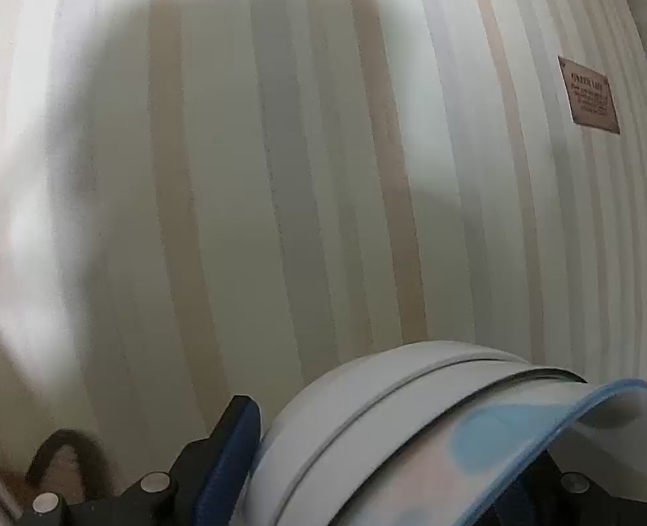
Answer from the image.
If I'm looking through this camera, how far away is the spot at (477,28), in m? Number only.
0.187
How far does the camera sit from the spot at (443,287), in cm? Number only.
17.7
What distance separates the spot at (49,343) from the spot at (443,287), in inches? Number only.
6.4
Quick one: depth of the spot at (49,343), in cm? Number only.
11.4
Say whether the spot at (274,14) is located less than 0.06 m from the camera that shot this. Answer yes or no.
no
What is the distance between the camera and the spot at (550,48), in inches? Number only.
8.5
